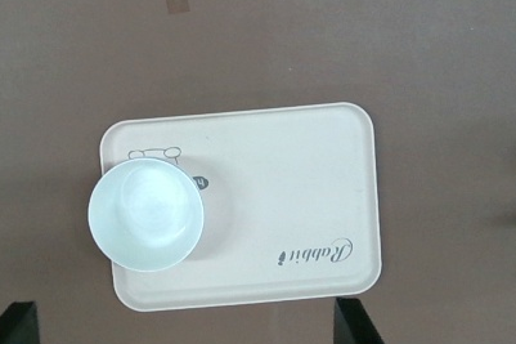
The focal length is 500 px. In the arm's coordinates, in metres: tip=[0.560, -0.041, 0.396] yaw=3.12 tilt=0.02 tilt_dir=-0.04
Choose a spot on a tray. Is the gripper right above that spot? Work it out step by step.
Tray: at (319, 191)
Spot straight below the gripper: (217, 144)
Gap right in the picture ~ 0.114 m
Gap up in the picture ~ -0.057 m
Picture right, in the arm's axes = (cos(yaw), sin(yaw)) = (cos(3.12), sin(3.12)) = (-1.000, 0.022)
Picture up, in the arm's axes = (-sin(yaw), cos(yaw)) = (-0.022, -1.000)
Move = gap right * picture right + gap up * picture up = 0.114 * (-1.000, 0.022) + (-0.057) * (-0.022, -1.000) = (-0.113, 0.060) m
Target = tip + move = (0.560, -0.041) + (-0.113, 0.060) = (0.447, 0.019) m
Distance to move = sqrt((-0.113)**2 + 0.060**2) = 0.128 m
Lined up (within 0.02 m)? 0.128 >= 0.02, so no
